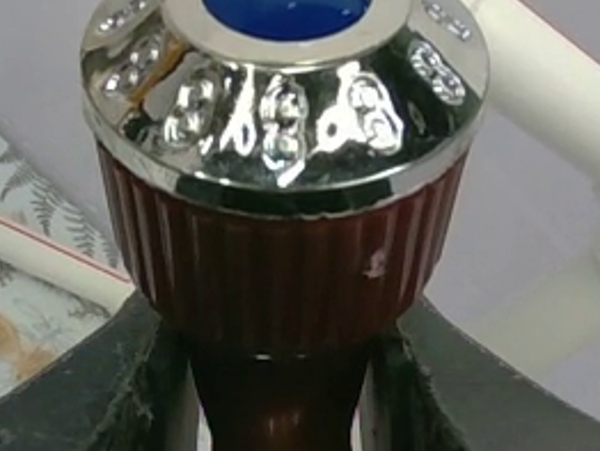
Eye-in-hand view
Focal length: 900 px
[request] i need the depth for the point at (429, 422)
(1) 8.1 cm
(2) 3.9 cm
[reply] (1) 8.1 cm
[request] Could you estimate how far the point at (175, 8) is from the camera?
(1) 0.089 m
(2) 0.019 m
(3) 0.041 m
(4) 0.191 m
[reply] (1) 0.089 m
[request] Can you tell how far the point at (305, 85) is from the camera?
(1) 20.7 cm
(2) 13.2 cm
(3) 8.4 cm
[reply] (3) 8.4 cm
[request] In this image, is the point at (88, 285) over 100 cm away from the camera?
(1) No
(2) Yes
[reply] (1) No
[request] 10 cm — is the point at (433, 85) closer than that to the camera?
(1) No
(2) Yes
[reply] (2) Yes
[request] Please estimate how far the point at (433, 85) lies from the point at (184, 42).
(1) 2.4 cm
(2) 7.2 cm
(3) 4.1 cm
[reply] (1) 2.4 cm
